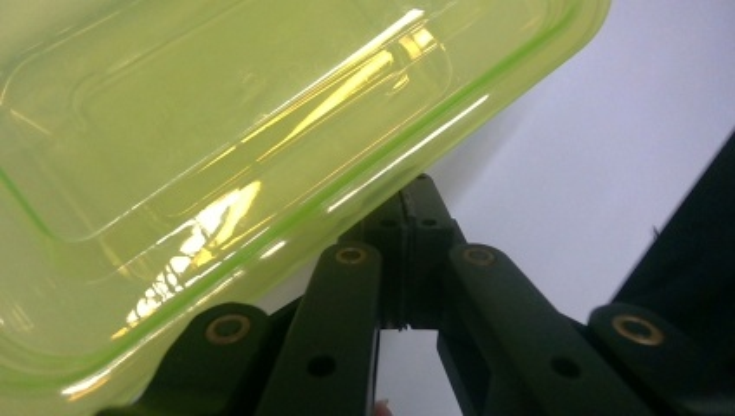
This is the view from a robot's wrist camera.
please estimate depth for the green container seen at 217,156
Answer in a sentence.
I'd say 12.4 cm.
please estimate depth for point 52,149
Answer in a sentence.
I'd say 11.4 cm.
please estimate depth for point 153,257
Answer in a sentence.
I'd say 11.8 cm.
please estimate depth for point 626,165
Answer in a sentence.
I'd say 15.2 cm.
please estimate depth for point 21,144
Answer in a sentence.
I'd say 11.2 cm.
